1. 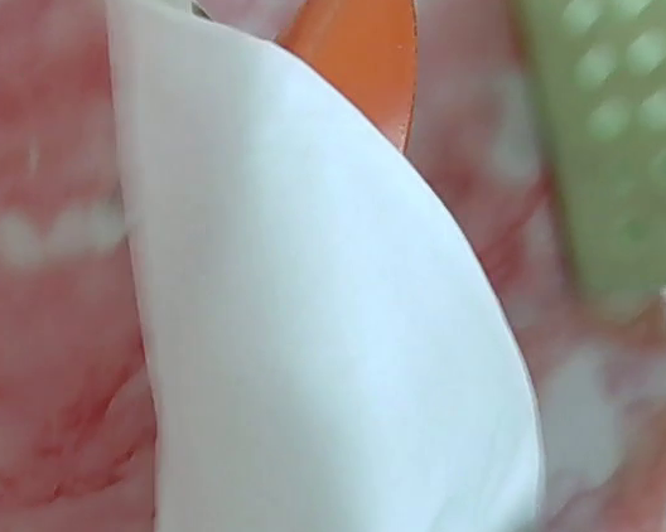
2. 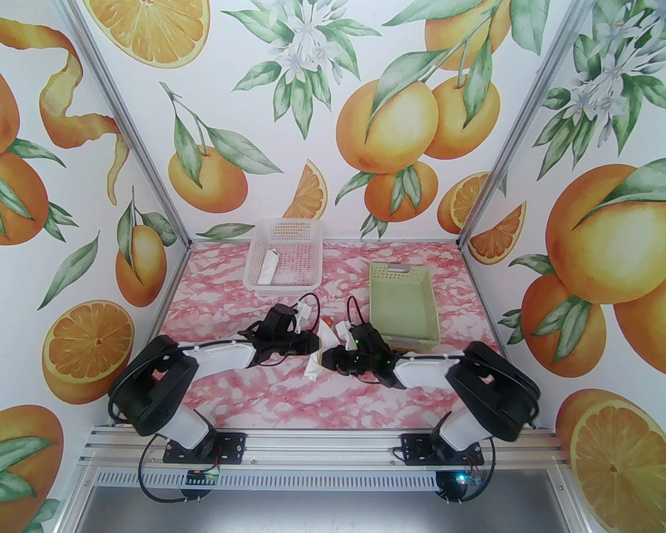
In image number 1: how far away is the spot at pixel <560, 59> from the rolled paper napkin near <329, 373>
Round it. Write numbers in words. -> Seventeen centimetres.
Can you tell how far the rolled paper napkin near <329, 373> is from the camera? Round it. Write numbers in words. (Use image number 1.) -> Eight centimetres.
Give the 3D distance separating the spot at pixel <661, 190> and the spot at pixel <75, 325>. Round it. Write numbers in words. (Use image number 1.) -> Fifteen centimetres.
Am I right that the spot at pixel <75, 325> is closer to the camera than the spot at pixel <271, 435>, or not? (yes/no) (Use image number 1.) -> No.
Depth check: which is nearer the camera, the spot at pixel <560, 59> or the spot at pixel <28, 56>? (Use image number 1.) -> The spot at pixel <28, 56>.
